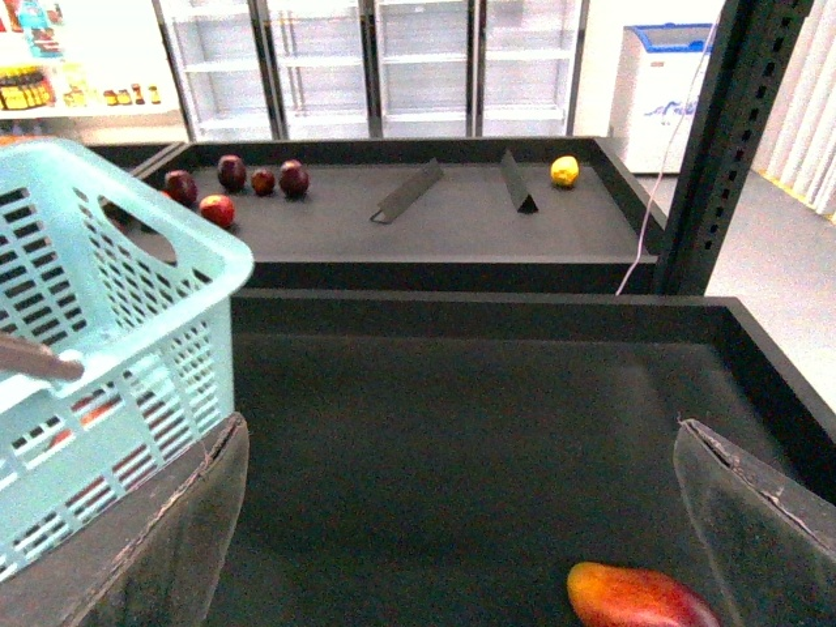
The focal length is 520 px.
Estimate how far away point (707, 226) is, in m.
0.709
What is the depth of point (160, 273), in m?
0.432
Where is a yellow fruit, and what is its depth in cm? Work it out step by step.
Position in the image: (566, 169)
Edge pixels: (564, 156), (564, 188)
Size in pixels = 188 - 156 = 32 px
Physical size: about 8.1 cm
Distance from the camera = focal length * physical size / size in pixels = 520 * 8.1 / 32 = 131.6 cm
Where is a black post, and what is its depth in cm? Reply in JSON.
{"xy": [732, 131], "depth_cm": 63.6}
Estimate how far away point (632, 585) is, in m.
0.439
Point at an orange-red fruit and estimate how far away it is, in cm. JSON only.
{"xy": [642, 598], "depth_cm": 42.6}
